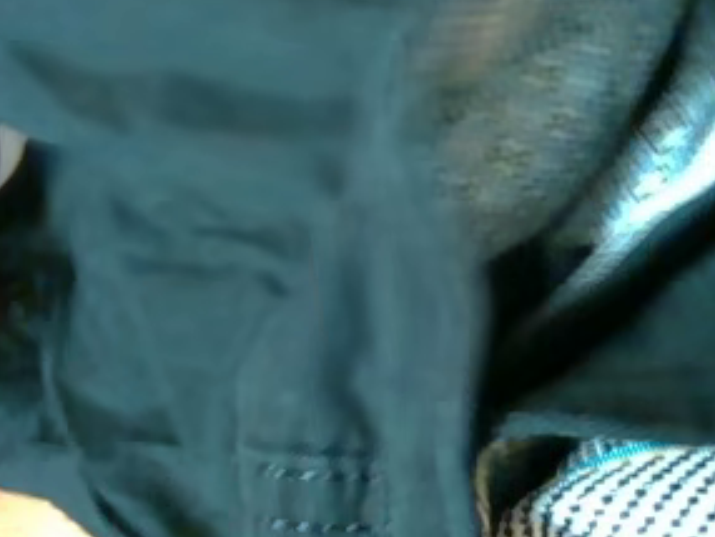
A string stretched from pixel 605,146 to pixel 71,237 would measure 11.3in.
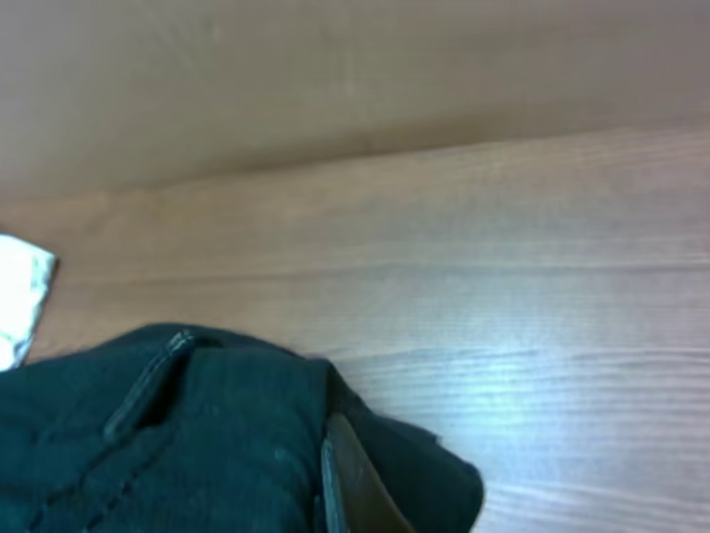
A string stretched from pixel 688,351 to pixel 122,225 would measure 28.1in.
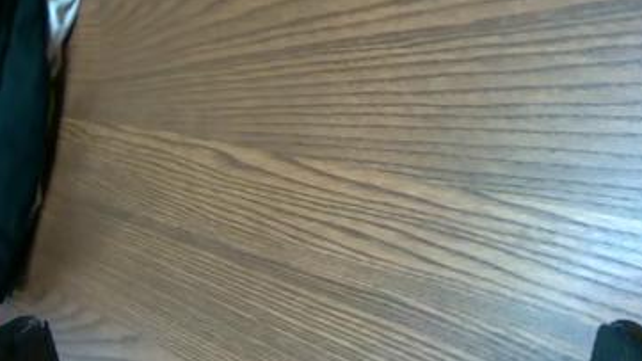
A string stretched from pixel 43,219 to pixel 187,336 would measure 9.2in.
